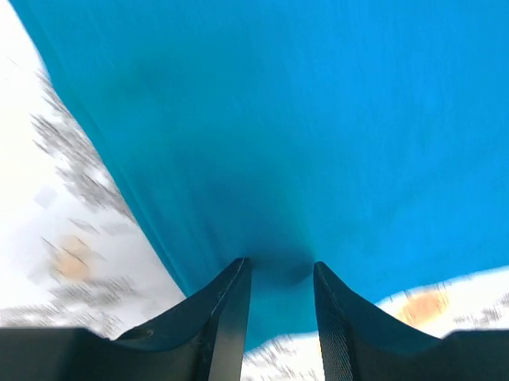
Is the robot's tool lined up with the teal cloth at pixel [392, 141], allowing 1 in of error? True or false?
false
How far does the arm still need to advance before the fingertips are even with the teal cloth at pixel [392, 141]? In inches, please.
1.0
